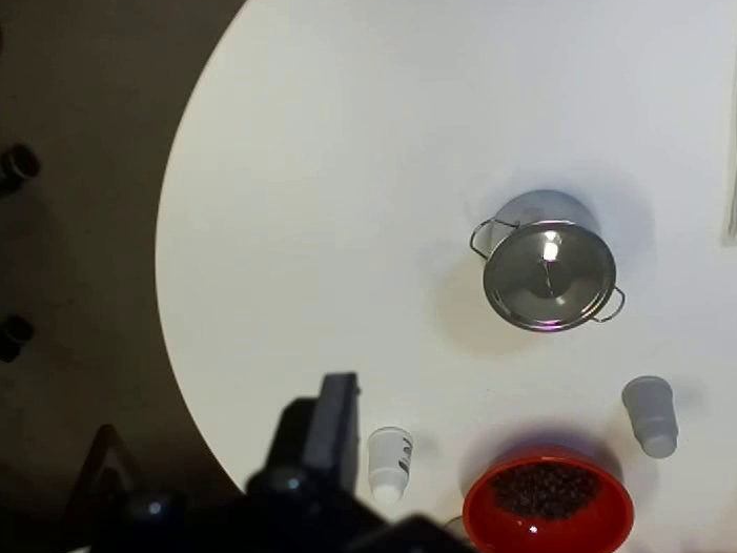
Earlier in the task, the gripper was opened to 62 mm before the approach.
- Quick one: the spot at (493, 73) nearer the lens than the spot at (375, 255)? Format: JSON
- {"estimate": true}
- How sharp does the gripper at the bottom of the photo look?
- Dark and blurry
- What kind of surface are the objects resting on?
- A white table with a curved edge
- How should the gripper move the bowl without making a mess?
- Grip it by the rim and keep it level so the dark pieces inside don't spill.
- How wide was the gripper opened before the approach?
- 62 mm
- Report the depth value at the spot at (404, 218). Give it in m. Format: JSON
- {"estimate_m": 0.651}
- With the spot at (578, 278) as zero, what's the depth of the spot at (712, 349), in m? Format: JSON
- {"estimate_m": 0.099}
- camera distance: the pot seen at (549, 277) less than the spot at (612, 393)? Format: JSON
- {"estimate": true}
